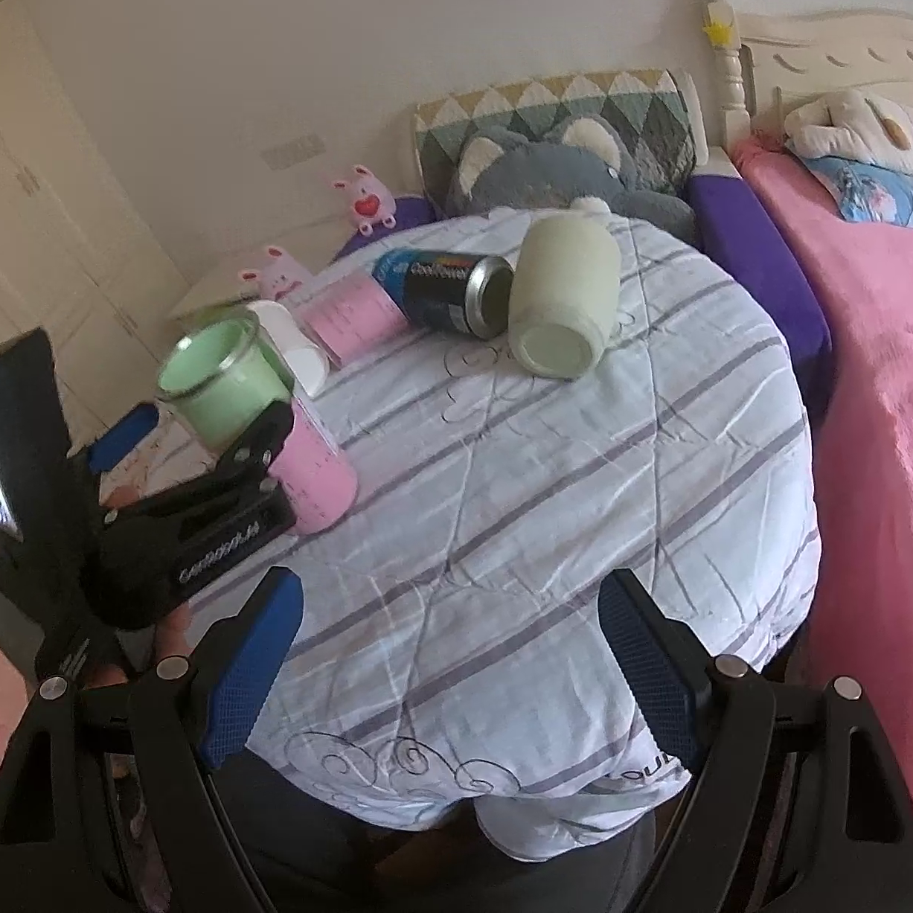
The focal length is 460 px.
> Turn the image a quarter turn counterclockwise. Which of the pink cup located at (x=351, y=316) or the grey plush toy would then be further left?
the grey plush toy
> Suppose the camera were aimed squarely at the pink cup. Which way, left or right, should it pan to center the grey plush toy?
right
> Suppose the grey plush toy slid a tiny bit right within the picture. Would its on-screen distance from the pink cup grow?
yes
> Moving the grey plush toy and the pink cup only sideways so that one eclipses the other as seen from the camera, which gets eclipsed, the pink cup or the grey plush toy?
the grey plush toy
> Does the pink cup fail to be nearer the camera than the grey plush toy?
no
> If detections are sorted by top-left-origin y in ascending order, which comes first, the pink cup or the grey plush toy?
the grey plush toy
